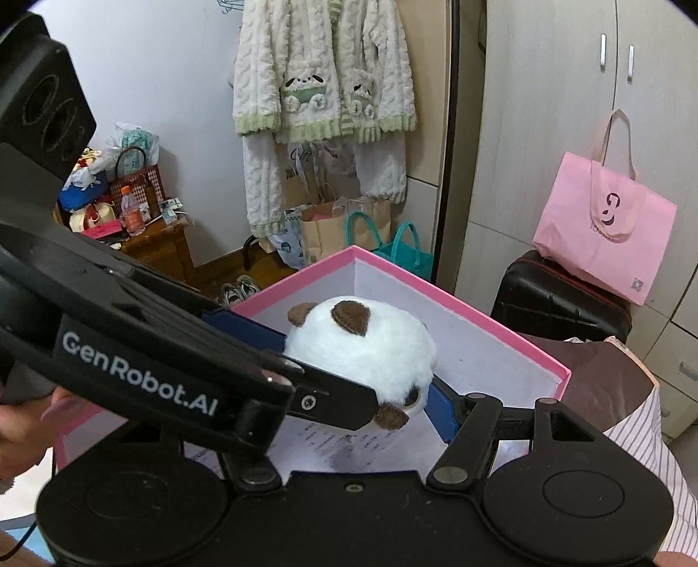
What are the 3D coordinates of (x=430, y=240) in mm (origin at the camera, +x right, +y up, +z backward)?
(292, 262, -1193)

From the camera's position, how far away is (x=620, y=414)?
0.28 meters

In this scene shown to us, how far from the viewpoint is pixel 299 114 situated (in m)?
0.75

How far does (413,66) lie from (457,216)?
0.55 metres

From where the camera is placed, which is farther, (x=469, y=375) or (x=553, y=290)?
(x=553, y=290)

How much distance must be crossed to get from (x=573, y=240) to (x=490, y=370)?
0.58 meters

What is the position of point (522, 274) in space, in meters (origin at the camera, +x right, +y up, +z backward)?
(0.399, 0.082, -0.694)

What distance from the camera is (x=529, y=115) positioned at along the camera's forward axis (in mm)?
626

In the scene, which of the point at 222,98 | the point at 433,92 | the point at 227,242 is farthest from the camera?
the point at 227,242

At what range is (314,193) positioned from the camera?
1445 mm

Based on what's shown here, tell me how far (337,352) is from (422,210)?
113.4 cm

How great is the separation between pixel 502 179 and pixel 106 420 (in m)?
0.95

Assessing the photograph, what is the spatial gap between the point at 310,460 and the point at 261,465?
0.20 m

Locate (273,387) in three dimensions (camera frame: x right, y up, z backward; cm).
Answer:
(-1.8, -1.7, -6.9)

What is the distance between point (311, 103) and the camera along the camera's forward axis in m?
0.74

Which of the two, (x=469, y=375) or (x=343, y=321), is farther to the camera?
(x=469, y=375)

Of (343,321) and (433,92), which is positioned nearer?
(343,321)

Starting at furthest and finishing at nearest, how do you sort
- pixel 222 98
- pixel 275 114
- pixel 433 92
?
1. pixel 222 98
2. pixel 433 92
3. pixel 275 114

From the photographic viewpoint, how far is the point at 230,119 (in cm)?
118.0

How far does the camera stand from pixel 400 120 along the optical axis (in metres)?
0.86

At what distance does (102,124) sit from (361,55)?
1.00 m

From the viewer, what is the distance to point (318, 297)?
0.903 feet

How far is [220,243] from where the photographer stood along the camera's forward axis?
58.50 inches
